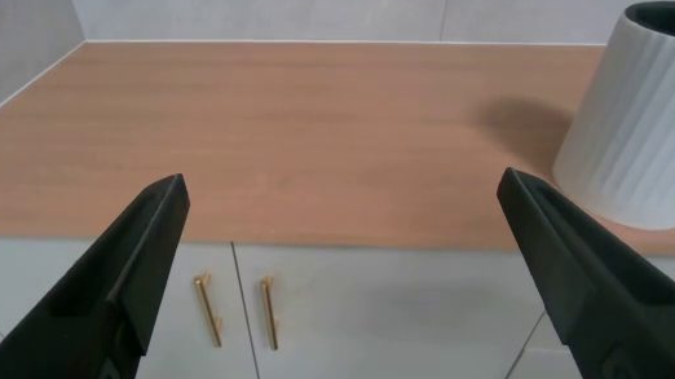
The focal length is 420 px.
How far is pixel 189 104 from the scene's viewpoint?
0.69 meters

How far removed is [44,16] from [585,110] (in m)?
0.92

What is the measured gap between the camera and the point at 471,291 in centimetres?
53.4

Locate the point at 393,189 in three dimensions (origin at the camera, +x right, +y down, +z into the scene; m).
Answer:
(0.067, 0.000, 0.519)

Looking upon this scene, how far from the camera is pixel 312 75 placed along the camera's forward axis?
31.49 inches

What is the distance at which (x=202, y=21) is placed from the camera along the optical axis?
914 mm

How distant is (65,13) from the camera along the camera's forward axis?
831 mm

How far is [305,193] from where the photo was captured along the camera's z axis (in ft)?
1.66

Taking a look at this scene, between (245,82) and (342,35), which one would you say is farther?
(342,35)

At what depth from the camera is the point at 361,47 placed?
36.52 inches

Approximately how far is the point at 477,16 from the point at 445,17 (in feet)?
0.22

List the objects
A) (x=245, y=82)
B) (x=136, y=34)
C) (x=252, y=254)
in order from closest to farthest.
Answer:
(x=252, y=254) < (x=245, y=82) < (x=136, y=34)

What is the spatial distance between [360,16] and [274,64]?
0.724ft

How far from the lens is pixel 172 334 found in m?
0.63

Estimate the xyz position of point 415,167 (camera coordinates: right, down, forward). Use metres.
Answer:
(0.101, -0.029, 0.559)

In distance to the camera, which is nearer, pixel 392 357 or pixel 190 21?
pixel 392 357

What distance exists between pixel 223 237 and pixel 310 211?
102 mm

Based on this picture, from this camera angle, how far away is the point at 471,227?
0.47 metres

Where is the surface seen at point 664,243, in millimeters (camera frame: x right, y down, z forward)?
(353, 59, 466)

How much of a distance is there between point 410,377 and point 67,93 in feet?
2.54

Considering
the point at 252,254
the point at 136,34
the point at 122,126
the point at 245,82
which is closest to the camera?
the point at 252,254

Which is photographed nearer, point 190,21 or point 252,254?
point 252,254

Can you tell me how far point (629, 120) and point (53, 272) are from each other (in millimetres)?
688
